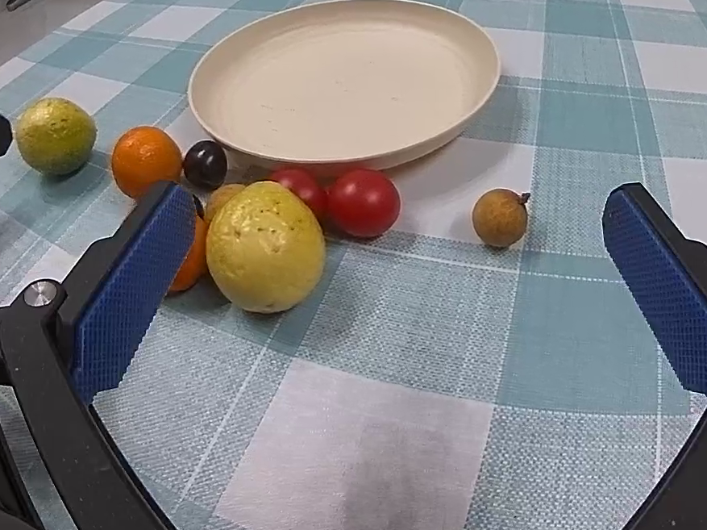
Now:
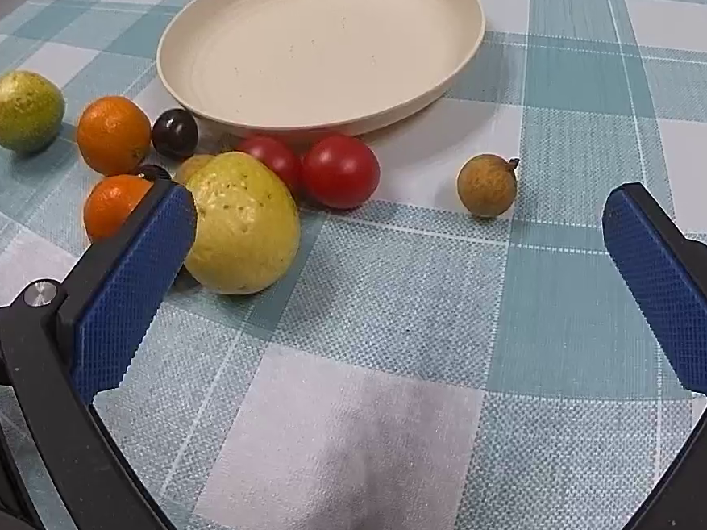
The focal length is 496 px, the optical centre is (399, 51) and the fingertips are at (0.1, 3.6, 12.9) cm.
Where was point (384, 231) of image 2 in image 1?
[403, 258]
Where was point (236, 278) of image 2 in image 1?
[264, 296]
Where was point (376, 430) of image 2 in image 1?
[392, 439]
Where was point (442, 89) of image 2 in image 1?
[459, 128]
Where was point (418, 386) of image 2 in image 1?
[433, 399]
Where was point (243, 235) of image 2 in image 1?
[275, 255]
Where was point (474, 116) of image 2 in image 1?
[489, 154]
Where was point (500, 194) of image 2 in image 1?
[512, 226]
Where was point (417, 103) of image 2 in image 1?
[435, 142]
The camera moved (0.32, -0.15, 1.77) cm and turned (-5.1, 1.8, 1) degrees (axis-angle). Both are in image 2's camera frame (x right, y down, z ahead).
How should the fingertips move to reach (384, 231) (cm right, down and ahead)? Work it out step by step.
In image 1: (403, 258)
Lens distortion: too large to triangulate
Depth: about 20.2 cm
Right of the camera: about -0.7 cm
Down from the camera: about 7.7 cm
Offset = (right, down, depth) - fingertips = (-0.7, 7.7, 20.2) - (0.1, 3.6, 12.9) = (-0.8, 4.1, 7.3) cm
Between the fingers? no
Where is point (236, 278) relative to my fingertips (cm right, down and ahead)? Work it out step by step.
In image 1: (264, 296)
Lens distortion: too large to triangulate
Depth: about 15.5 cm
Right of the camera: about -5.8 cm
Down from the camera: about 8.0 cm
Offset = (right, down, depth) - fingertips = (-5.8, 8.0, 15.5) - (0.1, 3.6, 12.9) = (-5.9, 4.4, 2.6) cm
Between the fingers? no
